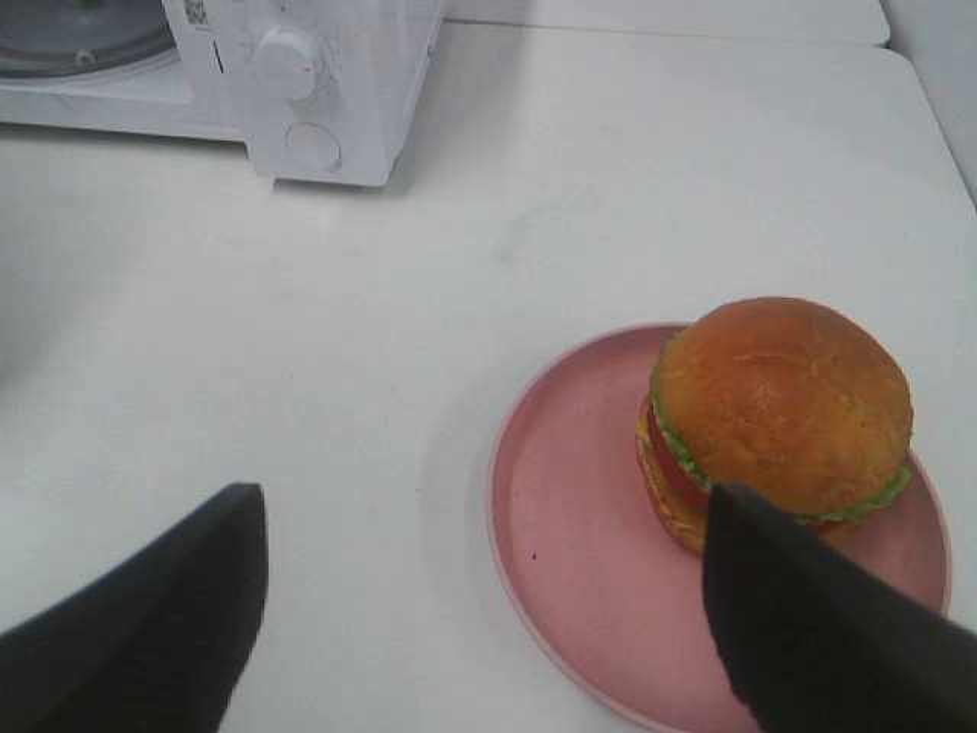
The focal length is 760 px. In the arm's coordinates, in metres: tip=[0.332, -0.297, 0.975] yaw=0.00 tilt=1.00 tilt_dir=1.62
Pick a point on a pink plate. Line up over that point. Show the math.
Pink plate: at (580, 552)
Where the gripper would land: below the picture
Offset right in the picture ≈ 0.033 m
Offset up in the picture ≈ 0.089 m
Picture right, in the arm's axes = (cos(yaw), sin(yaw)) = (cos(0.00), sin(0.00)) = (1.000, 0.000)
Picture up, in the arm's axes = (-sin(yaw), cos(yaw)) = (0.000, 1.000)
Move = offset right * picture right + offset up * picture up = 0.033 * (1.000, 0.000) + 0.089 * (0.000, 1.000) = (0.033, 0.089) m
New position = tip + move = (0.332, -0.297) + (0.033, 0.089) = (0.365, -0.208) m
Length of the move = sqrt(0.033^2 + 0.089^2) = 0.095 m
Lined up already (within 0.02 m)? 0.095 >= 0.02, so no
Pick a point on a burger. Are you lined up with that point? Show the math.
Burger: at (777, 420)
Where the gripper would land: below the picture
Offset right in the picture ≈ 0.102 m
Offset up in the picture ≈ 0.098 m
Picture right, in the arm's axes = (cos(yaw), sin(yaw)) = (cos(0.00), sin(0.00)) = (1.000, 0.000)
Picture up, in the arm's axes = (-sin(yaw), cos(yaw)) = (0.000, 1.000)
Move = offset right * picture right + offset up * picture up = 0.102 * (1.000, 0.000) + 0.098 * (0.000, 1.000) = (0.102, 0.098) m
New position = tip + move = (0.332, -0.297) + (0.102, 0.098) = (0.434, -0.199) m
Length of the move = sqrt(0.102^2 + 0.098^2) = 0.141 m
Lined up (within 0.02 m)? 0.141 >= 0.02, so no
